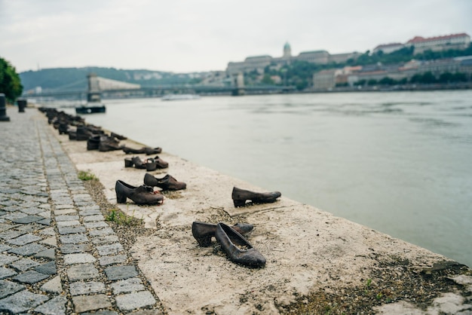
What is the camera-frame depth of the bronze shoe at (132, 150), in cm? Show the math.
Opposite edges: (122, 149), (144, 151)
Actual size parallel to the image plane ≈ 38.1 cm
Apparent size = √((144 − 122)² + (151 − 149)²) = 22 px
Focal length ≈ 400 px
Depth = focal length × actual size ÷ apparent size = 400 × 38.1 ÷ 22 = 692.7 cm
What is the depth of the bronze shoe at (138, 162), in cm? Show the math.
Opposite edges: (133, 162), (146, 162)
Actual size parallel to the image plane ≈ 16.9 cm
Apparent size = 146 − 133 = 13 px
Depth = focal length × actual size ÷ apparent size = 400 × 16.9 ÷ 13 = 520.0 cm
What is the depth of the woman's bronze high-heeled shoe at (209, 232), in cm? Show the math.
Opposite edges: (191, 227), (252, 229)
Actual size parallel to the image plane ≈ 38.0 cm
Apparent size = √((252 − 191)² + (229 − 227)²) = 61 px
Depth = focal length × actual size ÷ apparent size = 400 × 38.0 ÷ 61 = 249.2 cm
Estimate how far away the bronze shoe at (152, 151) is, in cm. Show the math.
Opposite edges: (144, 151), (161, 151)
Actual size parallel to the image plane ≈ 29.7 cm
Apparent size = 161 − 144 = 17 px
Depth = focal length × actual size ÷ apparent size = 400 × 29.7 ÷ 17 = 698.8 cm
